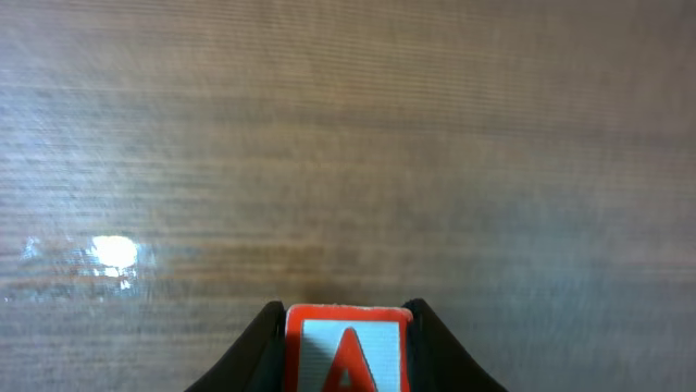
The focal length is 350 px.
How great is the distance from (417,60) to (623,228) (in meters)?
0.102

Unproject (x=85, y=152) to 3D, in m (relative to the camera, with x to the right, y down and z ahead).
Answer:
(-0.084, -0.014, 0.111)

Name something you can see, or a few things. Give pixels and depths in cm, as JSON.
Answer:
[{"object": "pale wooden cube", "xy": [348, 348], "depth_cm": 7.7}]

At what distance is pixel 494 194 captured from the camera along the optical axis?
129 mm

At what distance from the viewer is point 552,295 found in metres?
0.128

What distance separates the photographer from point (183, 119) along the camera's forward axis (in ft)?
0.383

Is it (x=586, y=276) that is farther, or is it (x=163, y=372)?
(x=586, y=276)

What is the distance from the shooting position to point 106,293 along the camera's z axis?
0.107 metres

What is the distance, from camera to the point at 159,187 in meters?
0.113

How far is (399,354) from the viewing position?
3.08 inches

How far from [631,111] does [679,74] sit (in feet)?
0.098

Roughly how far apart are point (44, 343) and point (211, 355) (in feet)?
0.157

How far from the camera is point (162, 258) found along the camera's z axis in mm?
111

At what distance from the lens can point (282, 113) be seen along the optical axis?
121 millimetres

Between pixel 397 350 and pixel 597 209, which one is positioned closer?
pixel 397 350

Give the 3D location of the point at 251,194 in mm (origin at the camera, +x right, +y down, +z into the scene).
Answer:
(-32, -1, 117)

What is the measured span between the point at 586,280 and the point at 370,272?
82 mm
